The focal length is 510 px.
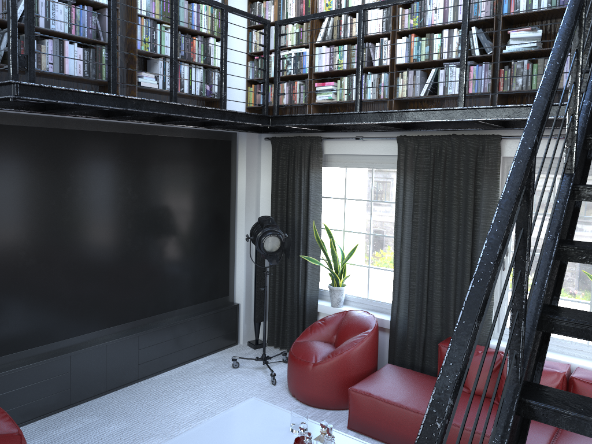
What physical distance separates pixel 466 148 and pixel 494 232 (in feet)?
11.5

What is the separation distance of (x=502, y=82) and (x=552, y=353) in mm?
2236

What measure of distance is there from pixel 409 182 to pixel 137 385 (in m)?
3.14

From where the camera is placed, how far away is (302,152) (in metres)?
5.46

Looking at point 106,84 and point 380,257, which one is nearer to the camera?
point 106,84

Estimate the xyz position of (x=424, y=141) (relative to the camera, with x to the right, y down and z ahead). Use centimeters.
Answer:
(116, -54, 461)

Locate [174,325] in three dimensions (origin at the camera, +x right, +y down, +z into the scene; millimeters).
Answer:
(-1217, 1249, 5147)

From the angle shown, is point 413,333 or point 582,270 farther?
point 413,333

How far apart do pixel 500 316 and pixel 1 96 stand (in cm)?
414

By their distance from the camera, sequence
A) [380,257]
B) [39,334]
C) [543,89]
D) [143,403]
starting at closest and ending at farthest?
1. [543,89]
2. [39,334]
3. [143,403]
4. [380,257]

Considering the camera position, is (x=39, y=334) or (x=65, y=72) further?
(x=39, y=334)

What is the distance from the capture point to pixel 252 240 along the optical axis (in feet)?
16.6

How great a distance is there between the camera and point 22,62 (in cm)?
290

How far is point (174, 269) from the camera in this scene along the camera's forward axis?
519cm

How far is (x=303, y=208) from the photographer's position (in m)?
5.42

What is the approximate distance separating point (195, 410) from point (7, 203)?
225cm

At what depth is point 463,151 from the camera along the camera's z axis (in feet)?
14.5

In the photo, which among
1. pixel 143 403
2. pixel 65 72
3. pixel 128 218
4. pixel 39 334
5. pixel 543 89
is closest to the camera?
pixel 543 89

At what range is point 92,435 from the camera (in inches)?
153

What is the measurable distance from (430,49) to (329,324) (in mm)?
2685

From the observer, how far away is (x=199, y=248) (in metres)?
5.44

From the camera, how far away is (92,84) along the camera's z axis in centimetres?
419

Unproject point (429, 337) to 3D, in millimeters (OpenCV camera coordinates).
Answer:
(1221, 1250, 4693)
